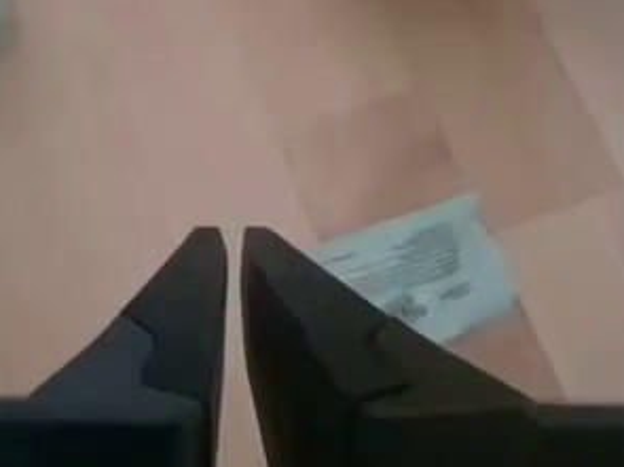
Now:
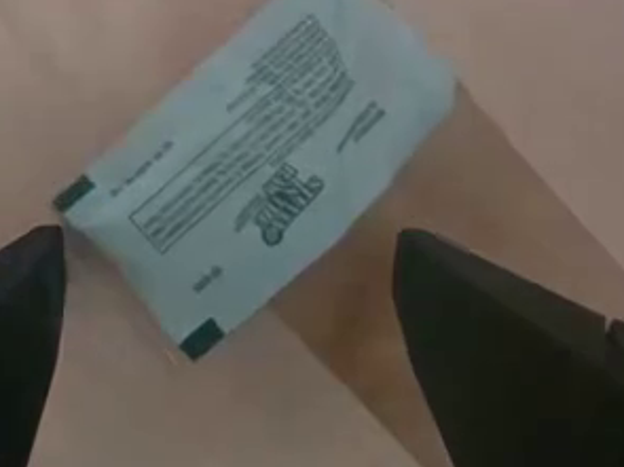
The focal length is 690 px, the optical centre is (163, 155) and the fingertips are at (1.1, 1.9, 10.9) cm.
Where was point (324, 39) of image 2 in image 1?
[451, 236]
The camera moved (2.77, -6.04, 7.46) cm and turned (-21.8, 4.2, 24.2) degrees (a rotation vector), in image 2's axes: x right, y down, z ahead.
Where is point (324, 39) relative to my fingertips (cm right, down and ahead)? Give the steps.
Same point in image 1: (451, 236)
Lens distortion: small
Corrected for the turn = (451, 236) rotated by (21.8, -4.2, -24.2) degrees = (361, -143)
Disparity in y = -143 - 39 = -182 px
Pixels from centre = -143 - 155 = -298 px
Depth = (focal length · move down - pixels from centre · move ahead) / disparity = (690 · (-6.04) - (-298) · 7.46) / (-182) = (-4167.6 - (-2223.08)) / (-182) = -1944.52 / (-182) = 10.7 cm
Right of the camera = (x - centre x) · depth / focal length = (324 - 163) · 10.7 / 690 = 2.5 cm
Down from the camera = (y - centre y) · depth / focal length = (39 - 155) · 10.7 / 690 = -1.8 cm
Offset = (right, down, depth) - fingertips = (2.5, -1.8, 10.7) - (1.1, 1.9, 10.9) = (1.4, -3.7, -0.2) cm
Would closing now pinch that exact spot? no
